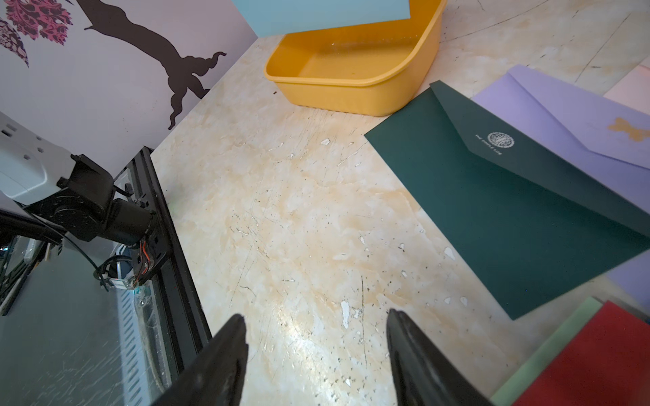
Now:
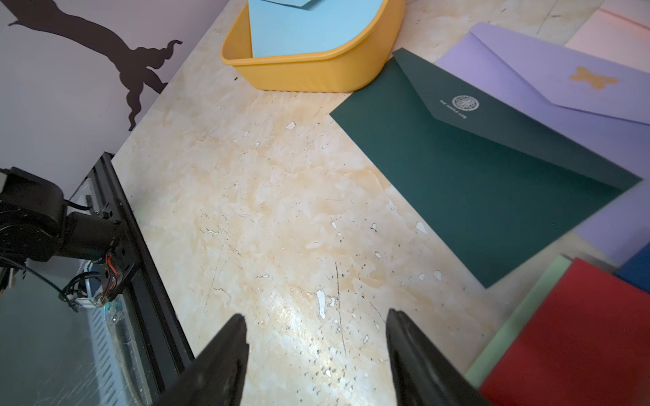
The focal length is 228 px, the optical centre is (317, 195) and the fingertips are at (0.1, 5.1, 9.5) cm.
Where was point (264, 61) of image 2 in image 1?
[304, 81]
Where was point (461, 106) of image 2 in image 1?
[497, 142]
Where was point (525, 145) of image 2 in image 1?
[559, 187]
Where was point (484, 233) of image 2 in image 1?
[513, 266]
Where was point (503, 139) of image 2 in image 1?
[537, 179]
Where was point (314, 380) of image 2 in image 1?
[333, 387]
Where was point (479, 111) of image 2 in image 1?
[514, 149]
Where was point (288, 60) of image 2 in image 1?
[330, 83]
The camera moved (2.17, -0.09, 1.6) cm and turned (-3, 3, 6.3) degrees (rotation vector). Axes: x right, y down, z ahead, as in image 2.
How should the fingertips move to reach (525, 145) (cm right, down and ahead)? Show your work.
Match in image 1: (559, 187)
Lens distortion: small
Without the rotation = (559, 187) rotated by (3, -3, -6.3) degrees = (533, 151)
Shift in x = 533 − 525 = 8 px, too small to triangulate
Depth by eye ≈ 16.9 cm
Right of the camera ≈ 15.5 cm
Down from the camera ≈ -3.4 cm
Offset = (right, down, depth) − fingertips = (15.5, -3.4, 16.9) − (0.1, 5.1, 9.5) = (15.4, -8.5, 7.4) cm
Would the fingertips close on that exact spot? no
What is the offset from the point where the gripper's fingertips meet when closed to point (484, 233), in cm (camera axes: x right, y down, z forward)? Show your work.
Match in image 1: (513, 266)
Lens distortion: small
Without the rotation = (513, 266) rotated by (3, -3, -6.3) degrees = (496, 230)
Shift in x = 496 − 484 = 12 px
Pixels from centre = 496 − 317 = 179 px
Depth = (focal length × move right − pixels from centre × move ahead) ÷ shift = (228 × 2.17 − 179 × 1.6) ÷ 12 = (494.76 − 286.4) ÷ 12 = 208.36 ÷ 12 = 17.4 cm
Right of the camera ≈ 12.8 cm
Down from the camera ≈ 2.7 cm
Offset = (right, down, depth) − fingertips = (12.8, 2.7, 17.4) − (0.1, 5.1, 9.5) = (12.7, -2.4, 7.9) cm
Would the fingertips close on that exact spot? no
